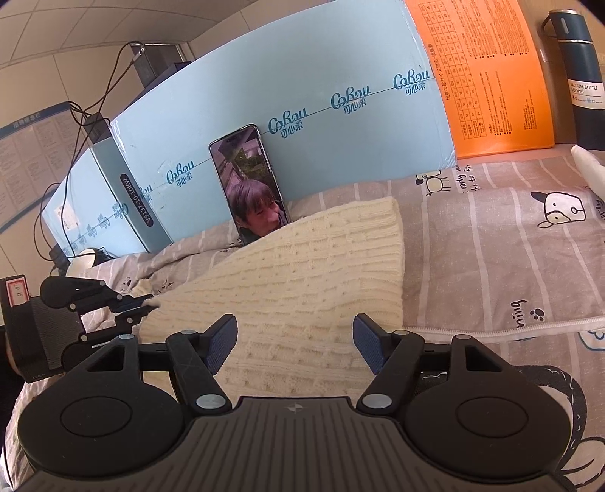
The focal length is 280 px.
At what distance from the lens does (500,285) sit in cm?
15.8

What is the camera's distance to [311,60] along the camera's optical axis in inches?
11.50

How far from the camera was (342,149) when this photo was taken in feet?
1.14

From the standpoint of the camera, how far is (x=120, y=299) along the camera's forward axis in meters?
0.29

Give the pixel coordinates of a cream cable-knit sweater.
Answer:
(302, 279)

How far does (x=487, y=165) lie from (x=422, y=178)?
3.86 inches

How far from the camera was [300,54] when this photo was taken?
0.29 metres

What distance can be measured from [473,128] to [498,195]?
0.21 meters

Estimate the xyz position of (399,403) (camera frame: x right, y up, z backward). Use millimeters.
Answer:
(25, -35, -55)

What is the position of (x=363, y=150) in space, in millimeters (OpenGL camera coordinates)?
(93, 132, -346)

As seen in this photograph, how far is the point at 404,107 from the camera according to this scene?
311 mm

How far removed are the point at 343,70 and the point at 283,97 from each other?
3.32 inches

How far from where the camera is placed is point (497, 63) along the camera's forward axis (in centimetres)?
25.9

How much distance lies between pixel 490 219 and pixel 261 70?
0.31 meters

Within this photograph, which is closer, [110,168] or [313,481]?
[313,481]

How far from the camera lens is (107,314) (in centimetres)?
39.5

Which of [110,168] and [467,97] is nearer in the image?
[467,97]

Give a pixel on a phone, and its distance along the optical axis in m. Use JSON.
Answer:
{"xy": [249, 189], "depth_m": 0.356}

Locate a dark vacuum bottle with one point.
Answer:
(579, 71)

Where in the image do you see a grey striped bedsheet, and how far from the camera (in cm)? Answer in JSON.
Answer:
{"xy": [490, 242], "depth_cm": 19.3}

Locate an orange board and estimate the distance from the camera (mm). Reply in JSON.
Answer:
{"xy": [490, 75], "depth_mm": 276}

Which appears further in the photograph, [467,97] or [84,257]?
[84,257]
